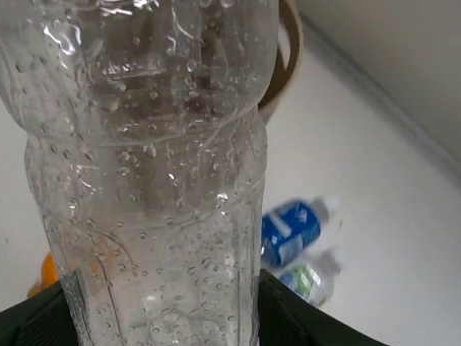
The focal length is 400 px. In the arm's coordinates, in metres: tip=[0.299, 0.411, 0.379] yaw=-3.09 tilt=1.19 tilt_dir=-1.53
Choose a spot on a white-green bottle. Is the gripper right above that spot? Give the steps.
White-green bottle: at (309, 275)
Where the gripper would land: (175, 333)
Gap right in the image ~ 0.153 m
Gap up in the image ~ 0.061 m
Image right, in the arm's axes = (cos(yaw), sin(yaw)) = (cos(-3.09), sin(-3.09)) = (-0.999, -0.052)
Image up, in the arm's axes = (-sin(yaw), cos(yaw)) = (0.052, -0.999)
Move = gap right * image right + gap up * image up = 0.153 * (-0.999, -0.052) + 0.061 * (0.052, -0.999) = (-0.150, -0.069) m
New position = tip + move = (0.299, 0.411) + (-0.150, -0.069) = (0.149, 0.342) m
Distance to move = sqrt((-0.150)**2 + (-0.069)**2) = 0.165 m
Lined up (within 0.02 m)? 0.165 >= 0.02, so no
